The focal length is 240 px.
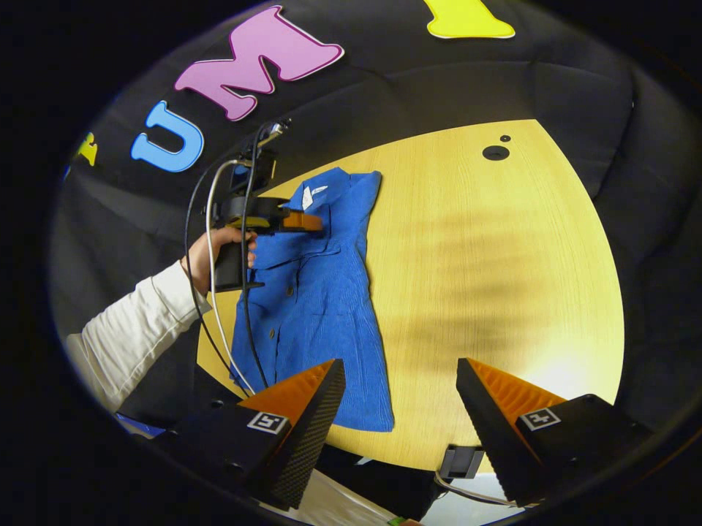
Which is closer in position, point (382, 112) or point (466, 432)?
point (466, 432)

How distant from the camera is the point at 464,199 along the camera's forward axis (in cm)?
35.4

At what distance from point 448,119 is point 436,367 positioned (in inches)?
22.92

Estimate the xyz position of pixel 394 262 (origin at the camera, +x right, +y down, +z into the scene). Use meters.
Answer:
(0.071, -0.001, 0.380)

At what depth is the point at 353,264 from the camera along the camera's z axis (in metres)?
0.40

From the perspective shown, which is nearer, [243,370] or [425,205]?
[425,205]

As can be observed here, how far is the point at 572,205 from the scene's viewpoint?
0.23 metres

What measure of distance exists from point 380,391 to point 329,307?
182mm

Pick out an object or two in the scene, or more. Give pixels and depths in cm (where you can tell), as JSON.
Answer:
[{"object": "bench", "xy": [504, 277], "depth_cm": 26.7}, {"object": "white long sleeve", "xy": [126, 344]}]

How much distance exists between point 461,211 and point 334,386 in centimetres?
35.1

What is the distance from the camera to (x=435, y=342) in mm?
285

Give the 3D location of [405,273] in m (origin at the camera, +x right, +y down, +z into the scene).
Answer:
(0.085, 0.019, 0.359)

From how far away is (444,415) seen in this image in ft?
0.75

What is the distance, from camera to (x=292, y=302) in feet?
1.54

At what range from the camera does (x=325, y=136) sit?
1.758 ft

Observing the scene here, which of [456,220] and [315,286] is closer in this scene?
[456,220]

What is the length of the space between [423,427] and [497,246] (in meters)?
0.32

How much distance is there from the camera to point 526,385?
77 mm
